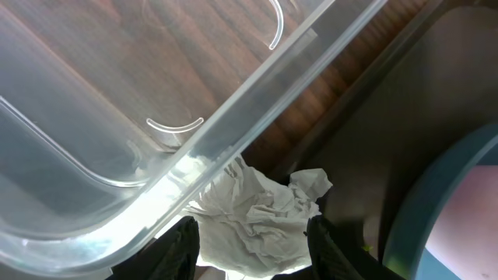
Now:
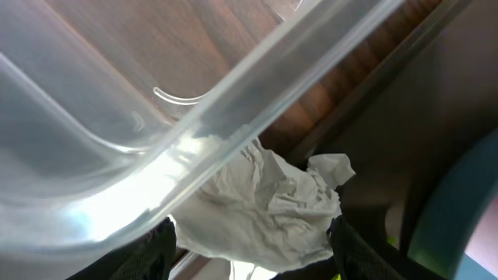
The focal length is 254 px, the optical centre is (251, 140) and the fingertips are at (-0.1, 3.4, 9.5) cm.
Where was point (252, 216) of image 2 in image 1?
[234, 226]
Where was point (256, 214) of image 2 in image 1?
[238, 225]
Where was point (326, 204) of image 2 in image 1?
[305, 214]
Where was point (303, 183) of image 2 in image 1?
[280, 195]
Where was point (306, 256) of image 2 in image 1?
[283, 262]
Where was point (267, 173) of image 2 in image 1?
[248, 187]
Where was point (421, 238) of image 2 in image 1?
[392, 245]
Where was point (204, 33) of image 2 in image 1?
[190, 68]
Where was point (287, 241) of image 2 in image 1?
[264, 248]
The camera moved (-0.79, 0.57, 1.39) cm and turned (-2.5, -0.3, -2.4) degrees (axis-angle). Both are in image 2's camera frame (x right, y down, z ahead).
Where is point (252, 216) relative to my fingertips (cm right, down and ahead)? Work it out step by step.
In image 1: (234, 226)
Lens distortion: small
Corrected for the turn = (234, 226) rotated by (2.5, 0.3, 2.4) degrees = (232, 213)
Disparity in x = 232 - 252 = -20 px
Pixels from centre = 232 - 251 = -19 px
Depth = (focal length × move right - pixels from centre × move ahead) / disparity = (254 × (-0.79) - (-19) × 1.39) / (-20) = (-200.66 - (-26.41)) / (-20) = -174.25 / (-20) = 8.7 cm
Right of the camera = (x - centre x) × depth / focal length = (252 - 251) × 8.7 / 254 = 0.0 cm
Down from the camera = (y - centre y) × depth / focal length = (216 - 140) × 8.7 / 254 = 2.6 cm
From the fingertips = (right, down, depth) - fingertips = (0.0, 2.6, 8.7) - (-0.1, 3.4, 9.5) = (0.1, -0.8, -0.8) cm
Between the fingers? maybe
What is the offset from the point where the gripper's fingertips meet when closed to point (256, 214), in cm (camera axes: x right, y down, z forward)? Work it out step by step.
In image 1: (238, 225)
Lens distortion: small
Corrected for the turn = (238, 225) rotated by (2.5, 0.3, 2.4) degrees = (236, 212)
Disparity in x = 236 - 256 = -20 px
Pixels from centre = 236 - 251 = -15 px
Depth = (focal length × move right - pixels from centre × move ahead) / disparity = (254 × (-0.79) - (-15) × 1.39) / (-20) = (-200.66 - (-20.85)) / (-20) = -179.81 / (-20) = 9.0 cm
Right of the camera = (x - centre x) × depth / focal length = (256 - 251) × 9.0 / 254 = 0.2 cm
Down from the camera = (y - centre y) × depth / focal length = (214 - 140) × 9.0 / 254 = 2.6 cm
From the fingertips = (right, down, depth) - fingertips = (0.2, 2.6, 9.0) - (-0.1, 3.4, 9.5) = (0.3, -0.8, -0.5) cm
Between the fingers? yes
